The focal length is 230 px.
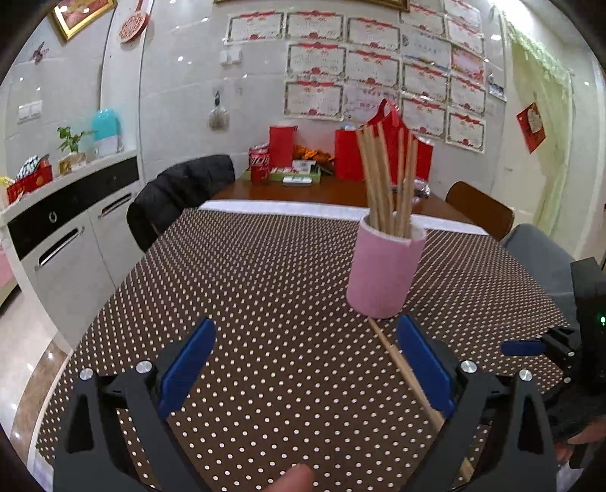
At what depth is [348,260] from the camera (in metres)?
0.381

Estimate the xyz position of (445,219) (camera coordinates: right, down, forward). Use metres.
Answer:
(0.420, -0.101, 0.599)

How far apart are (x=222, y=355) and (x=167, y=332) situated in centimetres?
7.7

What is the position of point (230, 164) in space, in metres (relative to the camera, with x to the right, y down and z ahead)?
(-0.286, -0.342, 0.817)

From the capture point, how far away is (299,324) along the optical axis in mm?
260

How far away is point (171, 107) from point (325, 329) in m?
1.256

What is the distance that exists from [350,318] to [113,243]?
1.188 metres

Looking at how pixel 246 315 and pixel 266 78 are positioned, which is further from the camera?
pixel 266 78

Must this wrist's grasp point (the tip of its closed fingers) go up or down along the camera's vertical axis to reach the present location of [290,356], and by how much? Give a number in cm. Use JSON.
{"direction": "down", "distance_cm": 7.1}

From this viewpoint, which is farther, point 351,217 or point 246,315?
point 351,217

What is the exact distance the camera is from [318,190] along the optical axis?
730 millimetres

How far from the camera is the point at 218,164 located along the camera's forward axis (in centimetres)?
76.4

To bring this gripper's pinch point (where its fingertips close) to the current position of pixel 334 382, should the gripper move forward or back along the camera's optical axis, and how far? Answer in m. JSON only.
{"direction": "forward", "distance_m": 0.067}

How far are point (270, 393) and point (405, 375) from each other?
5.33 inches

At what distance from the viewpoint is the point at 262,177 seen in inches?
29.66

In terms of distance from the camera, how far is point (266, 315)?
0.270 m

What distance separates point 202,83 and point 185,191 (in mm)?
685

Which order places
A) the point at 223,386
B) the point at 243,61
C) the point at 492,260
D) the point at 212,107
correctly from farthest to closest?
1. the point at 212,107
2. the point at 243,61
3. the point at 492,260
4. the point at 223,386

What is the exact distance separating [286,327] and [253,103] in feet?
3.366

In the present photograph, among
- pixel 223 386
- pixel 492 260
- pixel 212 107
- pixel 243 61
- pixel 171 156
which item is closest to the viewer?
pixel 223 386

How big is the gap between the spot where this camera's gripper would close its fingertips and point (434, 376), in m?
0.080

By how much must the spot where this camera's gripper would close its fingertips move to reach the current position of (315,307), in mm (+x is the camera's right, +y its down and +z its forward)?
(14, 32, 154)

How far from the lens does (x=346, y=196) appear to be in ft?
2.241

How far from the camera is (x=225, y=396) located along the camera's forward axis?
17.5cm

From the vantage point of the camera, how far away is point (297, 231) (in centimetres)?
46.1

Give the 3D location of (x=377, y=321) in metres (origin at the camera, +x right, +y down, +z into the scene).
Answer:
(0.090, 0.084, 0.270)

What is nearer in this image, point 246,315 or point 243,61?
point 246,315
